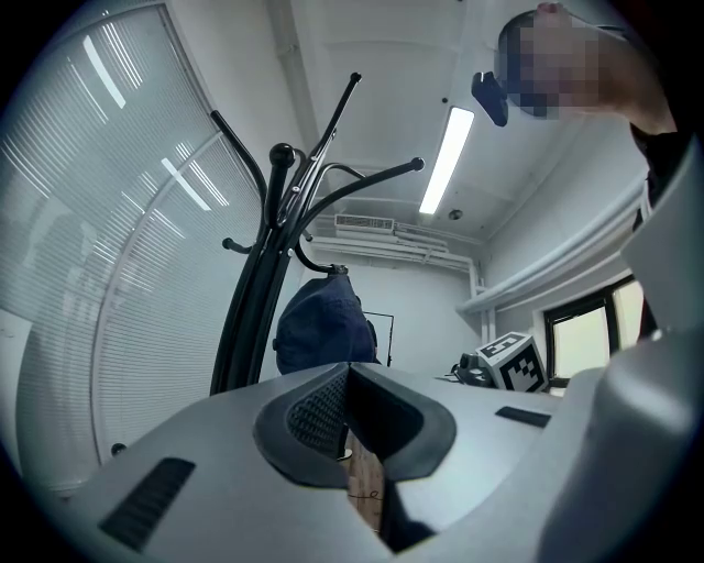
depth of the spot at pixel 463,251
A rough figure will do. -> Around 2.5 metres.
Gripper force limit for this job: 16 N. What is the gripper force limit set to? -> 16 N
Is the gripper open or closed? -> It looks at least partly open, with a gap between its jaws.
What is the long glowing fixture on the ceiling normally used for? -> Lighting the room
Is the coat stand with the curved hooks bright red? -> No, it's black.
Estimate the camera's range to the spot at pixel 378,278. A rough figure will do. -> Around 2.7 metres.
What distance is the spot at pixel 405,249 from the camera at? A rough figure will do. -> Around 2.5 metres.
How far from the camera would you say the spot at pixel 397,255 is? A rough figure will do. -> Around 2.5 metres.
